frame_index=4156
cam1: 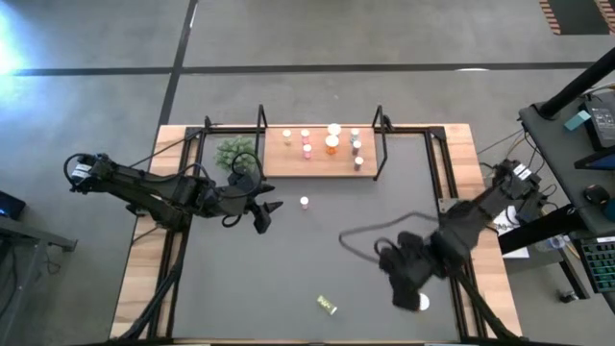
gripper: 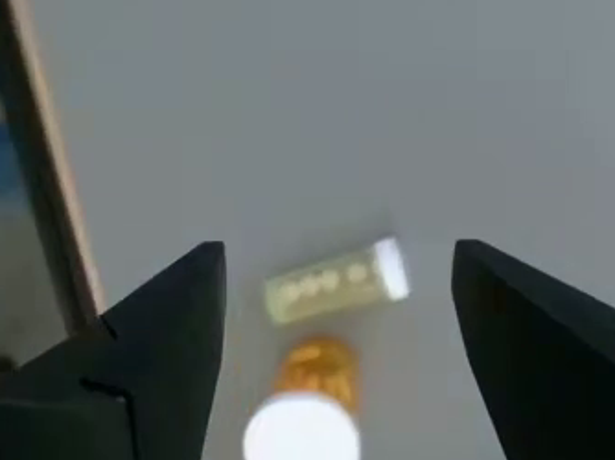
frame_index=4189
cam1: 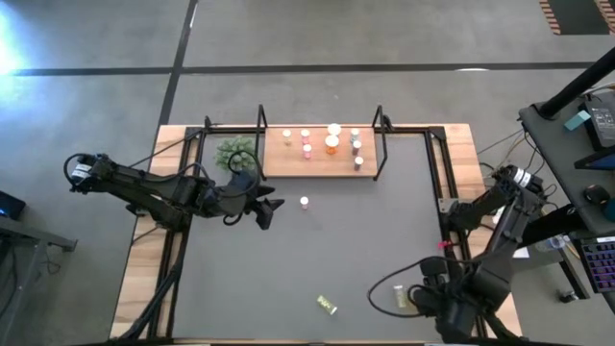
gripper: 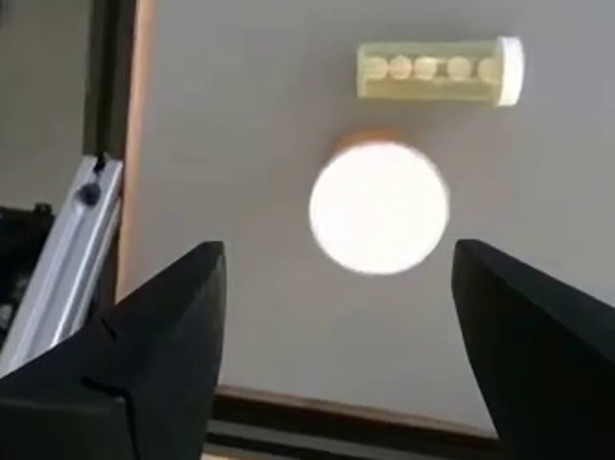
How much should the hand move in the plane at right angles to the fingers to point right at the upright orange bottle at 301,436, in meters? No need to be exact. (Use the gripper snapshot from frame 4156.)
Left 0.01 m / down 0.12 m
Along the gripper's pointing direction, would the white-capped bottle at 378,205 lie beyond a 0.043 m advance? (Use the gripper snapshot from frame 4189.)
Yes
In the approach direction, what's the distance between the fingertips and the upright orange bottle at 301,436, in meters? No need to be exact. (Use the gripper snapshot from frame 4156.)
About 0.08 m
